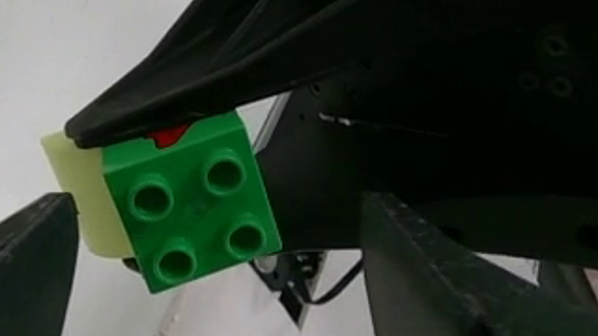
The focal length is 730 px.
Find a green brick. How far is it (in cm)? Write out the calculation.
Location: (193, 206)
Edges: (123, 222), (259, 175)
Size in pixels = √((259 - 123)² + (222 - 175)²) = 144 px
True size ≈ 3.1 cm
Depth = focal length · true size / size in pixels = 730 · 3.1 / 144 = 15.7 cm
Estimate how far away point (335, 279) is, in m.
0.647
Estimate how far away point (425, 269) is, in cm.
9.8
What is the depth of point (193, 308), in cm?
49.8
